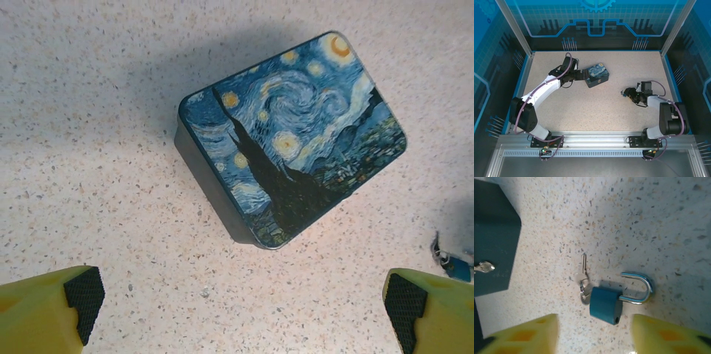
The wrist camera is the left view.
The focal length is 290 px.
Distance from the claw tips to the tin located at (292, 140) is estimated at 6.0 inches.
